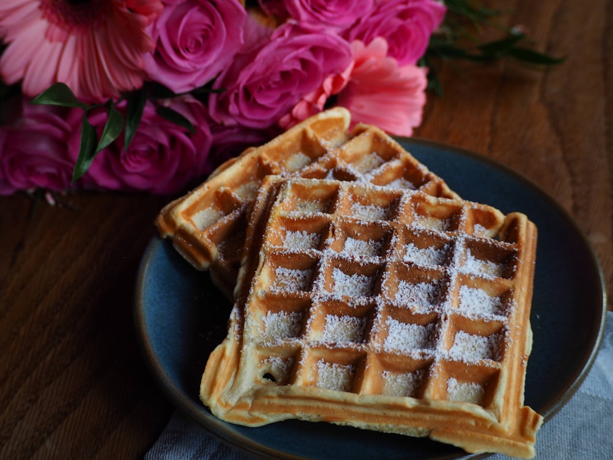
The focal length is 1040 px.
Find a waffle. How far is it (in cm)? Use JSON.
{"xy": [285, 156], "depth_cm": 43.6}
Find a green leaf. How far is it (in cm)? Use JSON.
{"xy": [85, 149], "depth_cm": 41.5}
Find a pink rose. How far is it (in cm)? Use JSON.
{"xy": [151, 151], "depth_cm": 44.5}
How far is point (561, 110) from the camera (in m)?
0.52
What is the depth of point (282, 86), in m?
0.44
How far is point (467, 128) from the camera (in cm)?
50.5
